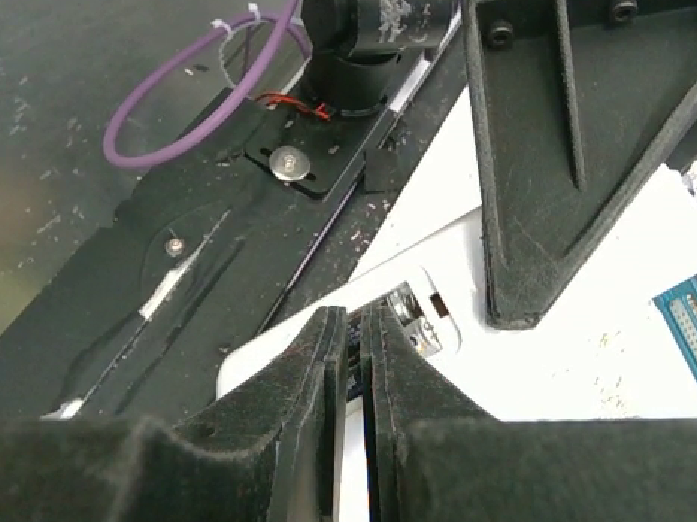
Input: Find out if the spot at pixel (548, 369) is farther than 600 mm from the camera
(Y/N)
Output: N.
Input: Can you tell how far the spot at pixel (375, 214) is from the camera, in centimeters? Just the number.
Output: 43.9
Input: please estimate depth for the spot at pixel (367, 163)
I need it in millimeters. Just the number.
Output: 451
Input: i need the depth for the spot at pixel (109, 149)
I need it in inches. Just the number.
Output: 14.5
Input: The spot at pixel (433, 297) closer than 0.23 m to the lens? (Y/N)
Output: Y.
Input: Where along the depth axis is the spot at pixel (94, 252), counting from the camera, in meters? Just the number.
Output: 0.377
